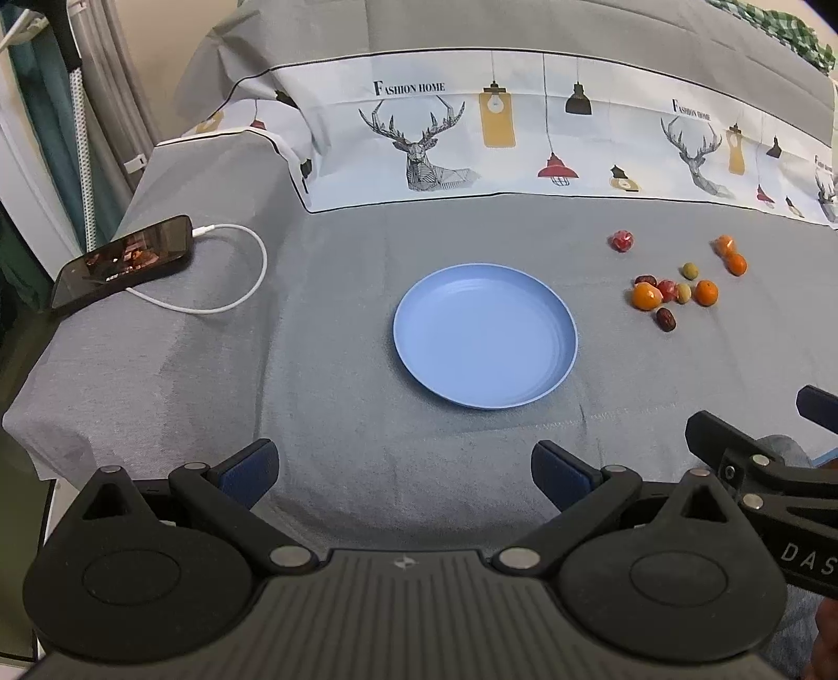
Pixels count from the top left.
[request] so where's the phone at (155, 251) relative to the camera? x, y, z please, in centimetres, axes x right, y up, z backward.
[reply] (-23.3, 9.0, -29.7)
